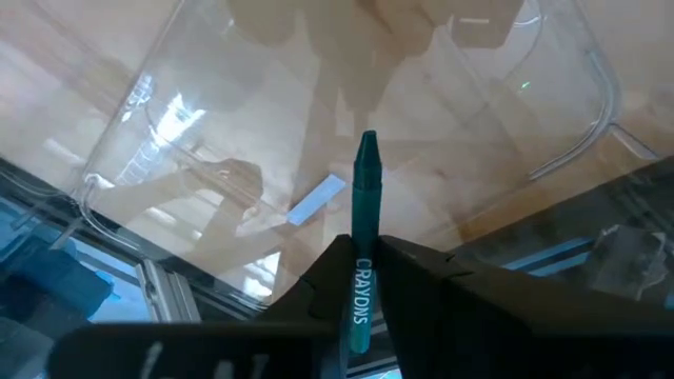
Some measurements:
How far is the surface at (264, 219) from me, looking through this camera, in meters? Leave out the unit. 0.175
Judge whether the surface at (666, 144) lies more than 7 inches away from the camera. no
